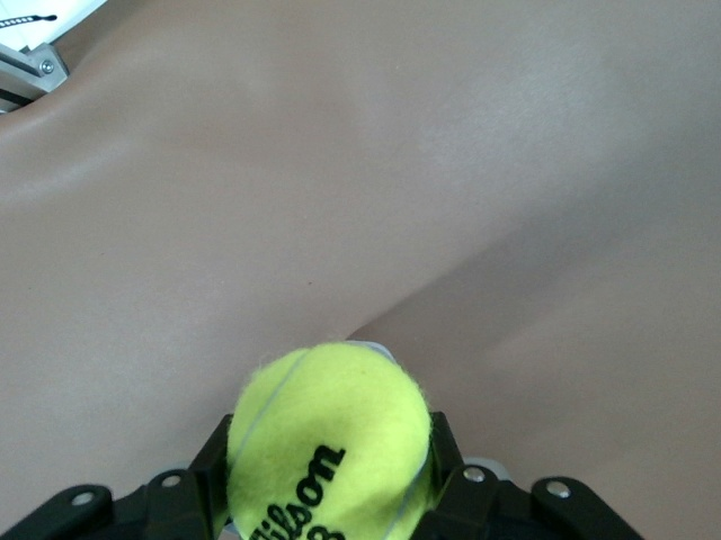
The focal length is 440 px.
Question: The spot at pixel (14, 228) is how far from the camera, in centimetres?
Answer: 40.7 cm

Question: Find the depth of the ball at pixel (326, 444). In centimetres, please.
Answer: 11.8 cm

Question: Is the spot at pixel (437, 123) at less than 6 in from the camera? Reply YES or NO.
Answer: NO

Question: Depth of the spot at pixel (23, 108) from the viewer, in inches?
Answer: 15.5 in

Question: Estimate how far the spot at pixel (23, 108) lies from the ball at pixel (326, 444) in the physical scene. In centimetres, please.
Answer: 45.2 cm

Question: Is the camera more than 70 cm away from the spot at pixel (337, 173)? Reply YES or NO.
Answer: NO

